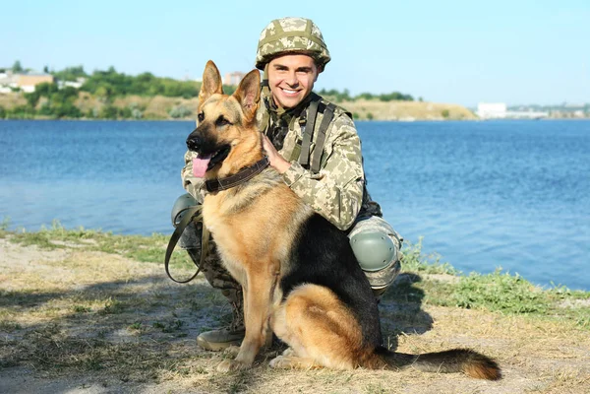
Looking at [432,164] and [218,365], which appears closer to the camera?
[218,365]

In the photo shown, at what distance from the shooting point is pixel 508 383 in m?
4.20

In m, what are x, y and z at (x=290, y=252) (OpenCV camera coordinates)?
(-0.03, 0.38, 4.37)

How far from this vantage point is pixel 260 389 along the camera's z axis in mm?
4000

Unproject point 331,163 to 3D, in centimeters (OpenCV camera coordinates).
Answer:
(28, -26, 493)

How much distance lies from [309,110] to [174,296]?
8.76 feet

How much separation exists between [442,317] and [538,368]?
1634mm

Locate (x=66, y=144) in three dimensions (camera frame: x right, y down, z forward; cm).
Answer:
(-1599, -368, 4516)

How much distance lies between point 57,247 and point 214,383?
17.7 feet

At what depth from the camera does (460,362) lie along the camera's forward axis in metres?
4.12

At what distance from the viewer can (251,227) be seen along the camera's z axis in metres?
4.33

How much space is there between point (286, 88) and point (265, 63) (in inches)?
15.9

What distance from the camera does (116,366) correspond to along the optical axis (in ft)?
14.2

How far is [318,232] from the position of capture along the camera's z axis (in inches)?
176

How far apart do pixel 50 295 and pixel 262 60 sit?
321 centimetres

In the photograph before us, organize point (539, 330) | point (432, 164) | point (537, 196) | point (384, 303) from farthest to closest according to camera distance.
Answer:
point (432, 164) > point (537, 196) > point (384, 303) > point (539, 330)

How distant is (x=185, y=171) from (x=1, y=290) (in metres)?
2.71

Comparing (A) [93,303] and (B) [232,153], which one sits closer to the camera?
(B) [232,153]

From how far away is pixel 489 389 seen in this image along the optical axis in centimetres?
404

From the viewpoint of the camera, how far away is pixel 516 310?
6.41m

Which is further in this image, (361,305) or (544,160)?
(544,160)

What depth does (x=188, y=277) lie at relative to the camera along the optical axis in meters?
7.54

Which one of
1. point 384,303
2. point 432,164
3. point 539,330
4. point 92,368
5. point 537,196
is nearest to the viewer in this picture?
point 92,368
